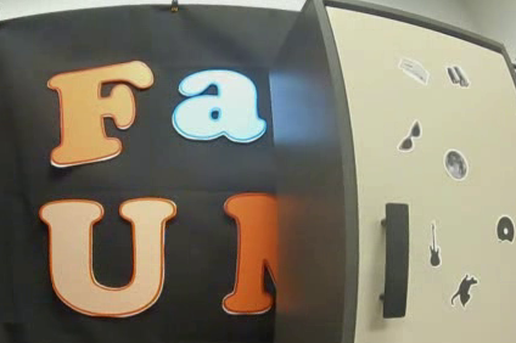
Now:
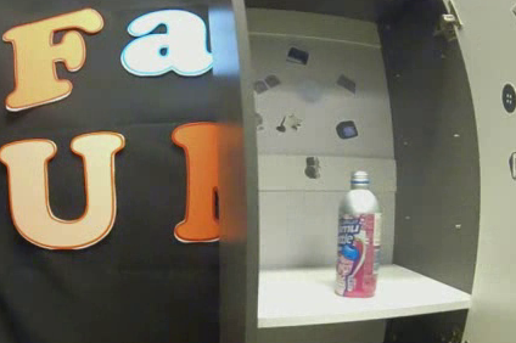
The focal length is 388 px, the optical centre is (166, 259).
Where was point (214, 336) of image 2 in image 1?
out of view
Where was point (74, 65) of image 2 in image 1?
[124, 122]
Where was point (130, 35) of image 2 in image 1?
[181, 95]
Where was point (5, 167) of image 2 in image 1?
[46, 226]
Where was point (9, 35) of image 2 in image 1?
[54, 82]
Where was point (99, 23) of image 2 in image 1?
[149, 78]
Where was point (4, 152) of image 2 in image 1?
[46, 210]
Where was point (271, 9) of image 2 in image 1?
hidden
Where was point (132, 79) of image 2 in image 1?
[182, 142]
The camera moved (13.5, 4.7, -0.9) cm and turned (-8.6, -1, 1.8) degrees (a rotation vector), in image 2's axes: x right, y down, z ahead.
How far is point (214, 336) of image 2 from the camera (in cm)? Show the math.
Match in image 1: out of view, so can't triangulate
Depth by eye ≈ 99.8 cm
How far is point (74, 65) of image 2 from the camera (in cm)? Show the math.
Match in image 1: (124, 122)
Lens distortion: too large to triangulate
Depth by eye ≈ 89.8 cm
